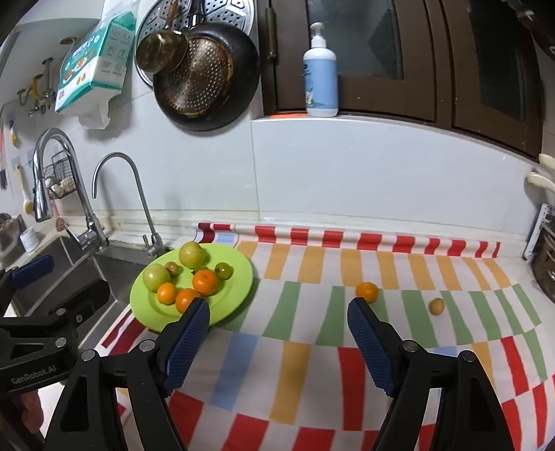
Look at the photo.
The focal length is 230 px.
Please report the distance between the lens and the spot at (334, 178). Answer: Somewhere near 39.9 centimetres.
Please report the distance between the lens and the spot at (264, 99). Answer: Somewhere near 41.6 centimetres.
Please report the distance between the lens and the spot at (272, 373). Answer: Somewhere near 22.0 centimetres.
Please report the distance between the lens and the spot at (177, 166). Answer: Somewhere near 45.8 centimetres.
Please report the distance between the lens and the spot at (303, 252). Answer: Somewhere near 43.2 centimetres.
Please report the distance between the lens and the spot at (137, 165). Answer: Somewhere near 48.0 centimetres.
